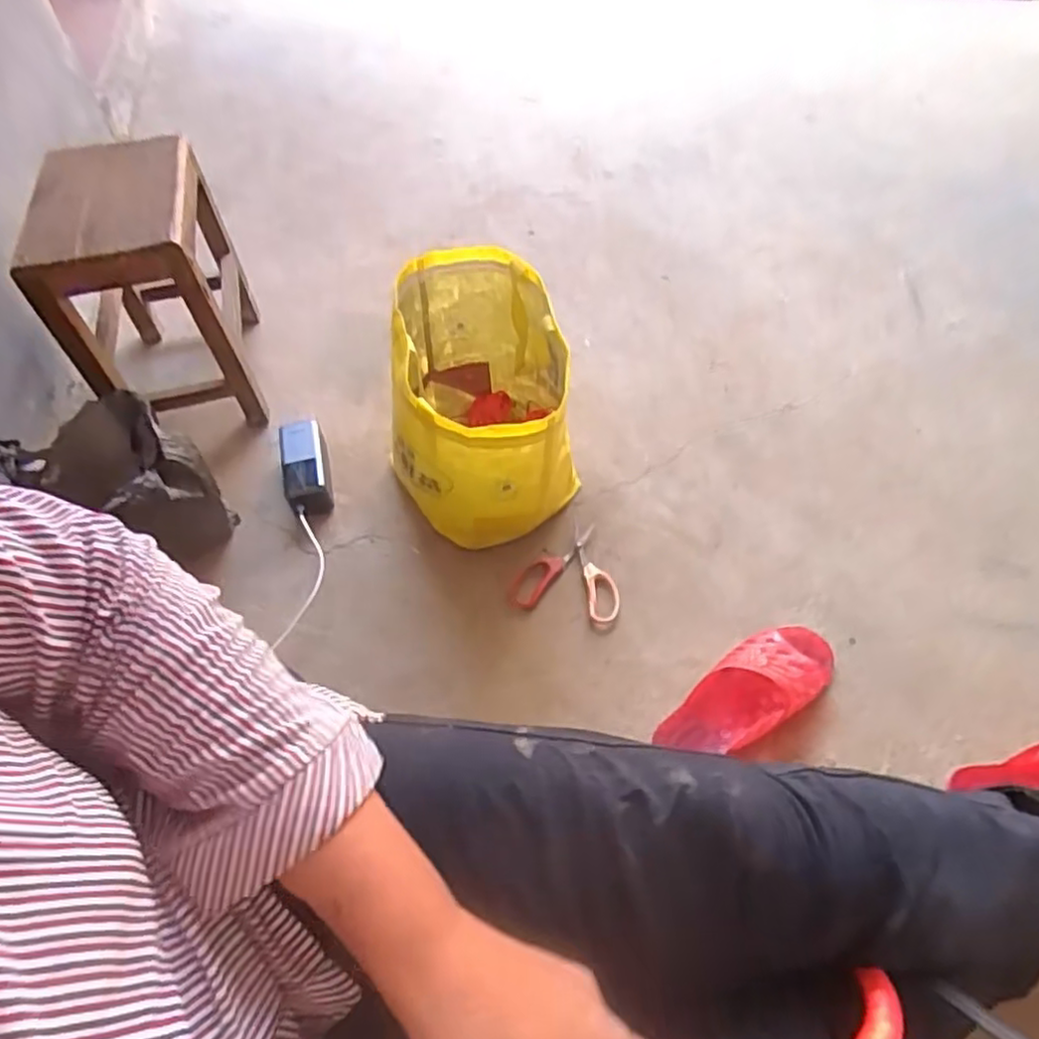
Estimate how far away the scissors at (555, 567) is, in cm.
88.4
